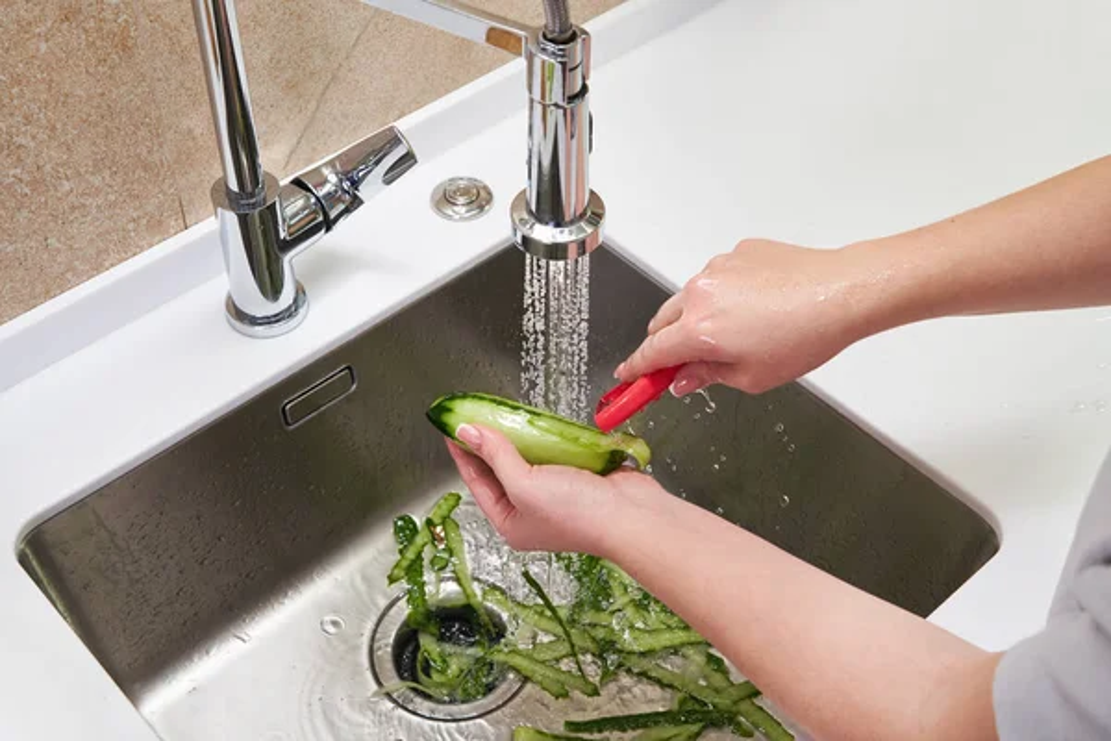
**Question:** Set the gripper width for the drain strainer: how wide is it? Roughly is fine.
**Answer:** Approximately 11 cm

**Question:** Find the distance between the drain strainer and the camera. Roughly is fine.
**Answer:** Approximately 126 cm

